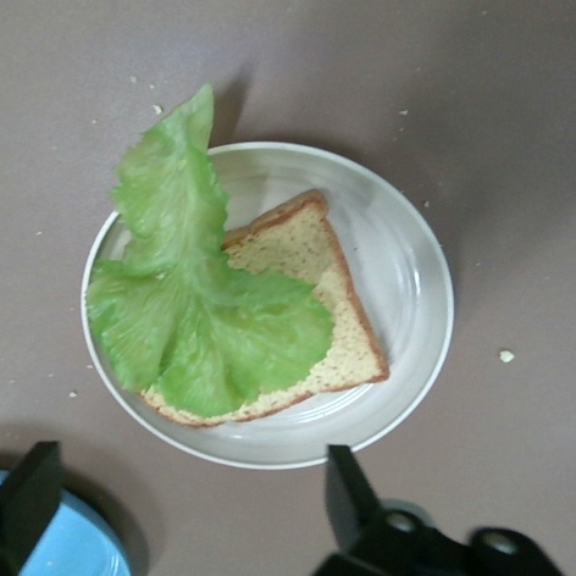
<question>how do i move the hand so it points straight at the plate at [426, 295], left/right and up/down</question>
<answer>0.116 meters right; 0.044 meters up</answer>
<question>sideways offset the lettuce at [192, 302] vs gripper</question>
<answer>0.006 meters left</answer>
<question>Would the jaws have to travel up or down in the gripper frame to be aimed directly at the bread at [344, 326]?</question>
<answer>up</answer>
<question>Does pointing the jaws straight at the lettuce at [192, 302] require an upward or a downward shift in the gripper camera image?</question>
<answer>up</answer>
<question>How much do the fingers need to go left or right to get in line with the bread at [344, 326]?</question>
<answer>0.074 meters right</answer>
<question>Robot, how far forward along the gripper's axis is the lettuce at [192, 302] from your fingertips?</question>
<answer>0.056 meters</answer>
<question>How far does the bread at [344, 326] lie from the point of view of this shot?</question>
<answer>0.257 meters</answer>
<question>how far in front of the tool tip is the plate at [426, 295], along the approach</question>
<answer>0.091 meters</answer>
